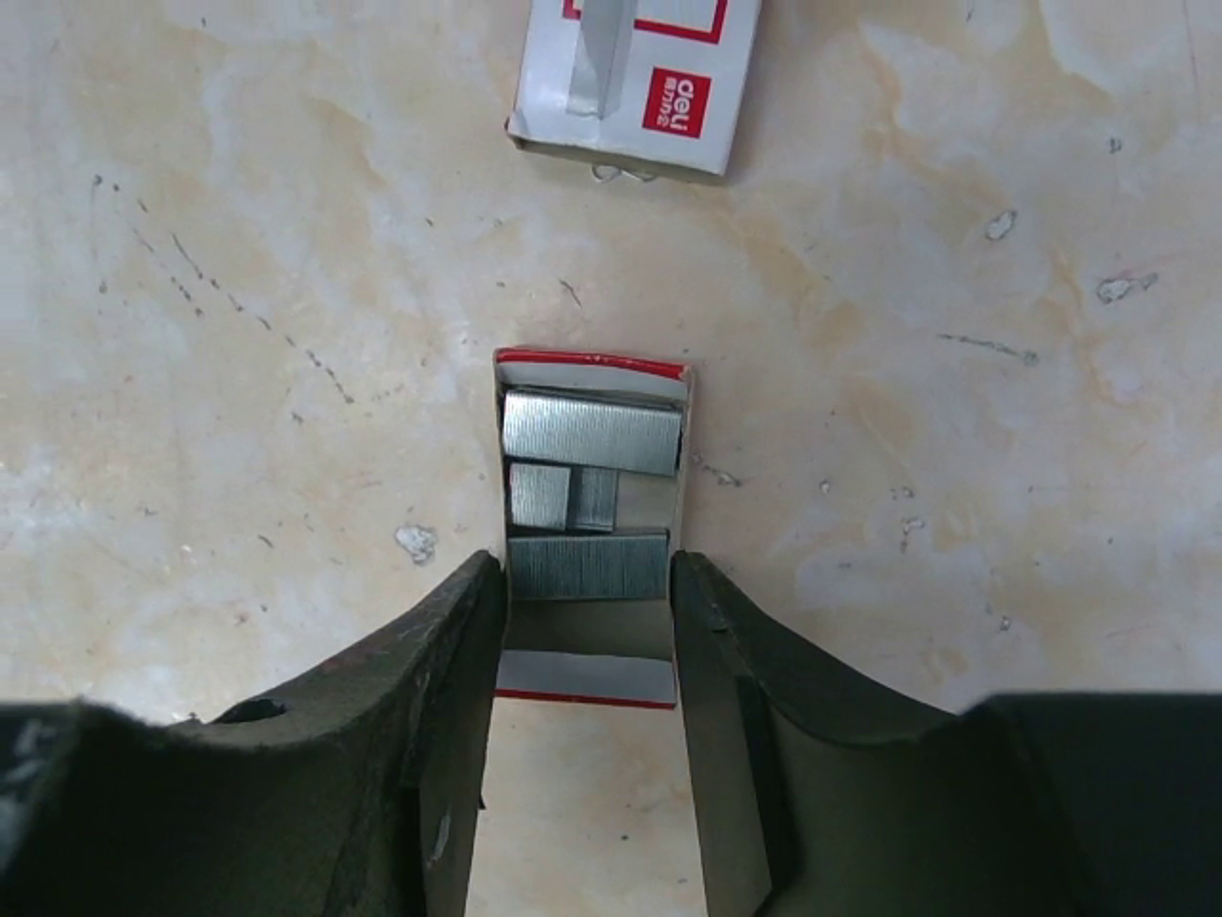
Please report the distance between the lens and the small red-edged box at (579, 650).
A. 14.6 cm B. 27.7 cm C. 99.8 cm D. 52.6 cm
A
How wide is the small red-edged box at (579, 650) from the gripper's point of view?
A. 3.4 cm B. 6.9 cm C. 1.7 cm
A
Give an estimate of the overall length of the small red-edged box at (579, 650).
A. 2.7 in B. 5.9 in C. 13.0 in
A
